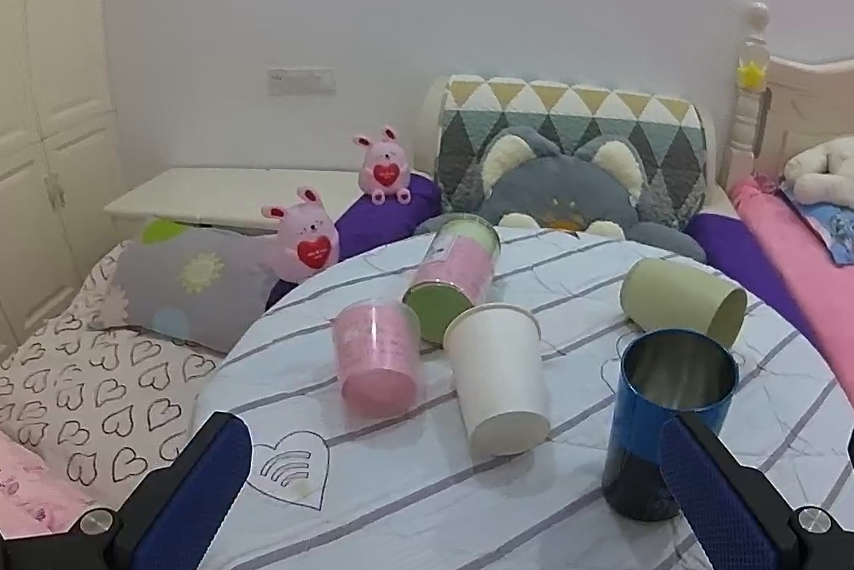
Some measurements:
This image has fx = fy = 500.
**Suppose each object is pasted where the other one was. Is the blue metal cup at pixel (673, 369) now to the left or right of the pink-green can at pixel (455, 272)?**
left

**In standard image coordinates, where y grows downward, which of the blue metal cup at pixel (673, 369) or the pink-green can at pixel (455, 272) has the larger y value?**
the blue metal cup

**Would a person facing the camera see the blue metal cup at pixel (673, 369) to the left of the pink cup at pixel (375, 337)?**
yes

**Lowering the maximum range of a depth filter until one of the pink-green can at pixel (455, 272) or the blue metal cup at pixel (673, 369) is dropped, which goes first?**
the pink-green can

